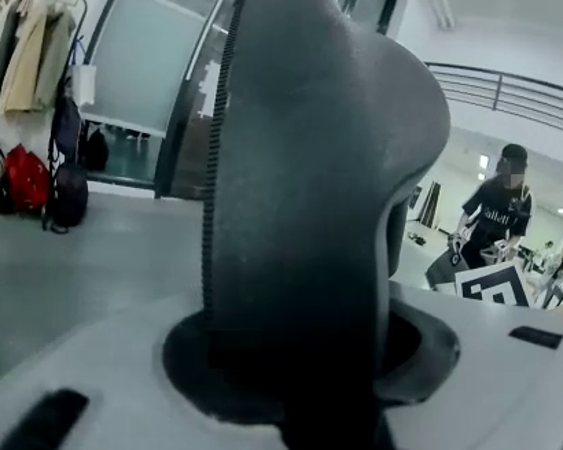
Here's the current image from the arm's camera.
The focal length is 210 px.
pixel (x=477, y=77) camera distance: 2.2 m
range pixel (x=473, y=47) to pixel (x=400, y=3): 1.8 m
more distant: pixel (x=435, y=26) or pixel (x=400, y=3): Pixel (x=435, y=26)
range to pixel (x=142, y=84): 1.5 m
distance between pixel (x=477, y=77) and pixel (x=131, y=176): 5.6 m
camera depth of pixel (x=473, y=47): 2.0 m
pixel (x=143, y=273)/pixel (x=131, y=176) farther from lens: Pixel (x=131, y=176)
